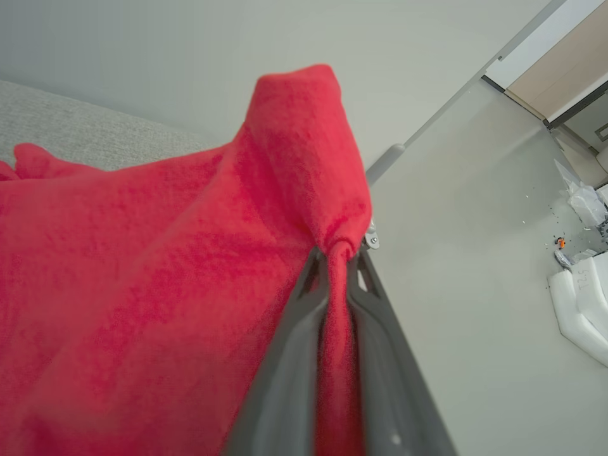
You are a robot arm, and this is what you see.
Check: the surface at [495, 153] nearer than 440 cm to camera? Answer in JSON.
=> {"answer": true}
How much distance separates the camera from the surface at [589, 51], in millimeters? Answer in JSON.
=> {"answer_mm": 2587}
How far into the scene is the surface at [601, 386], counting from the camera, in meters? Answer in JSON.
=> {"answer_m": 1.236}
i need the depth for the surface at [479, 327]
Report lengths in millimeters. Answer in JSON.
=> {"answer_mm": 1054}
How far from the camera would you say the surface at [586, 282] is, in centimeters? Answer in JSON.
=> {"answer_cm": 127.7}
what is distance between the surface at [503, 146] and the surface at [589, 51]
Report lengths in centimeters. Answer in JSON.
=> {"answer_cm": 159.1}
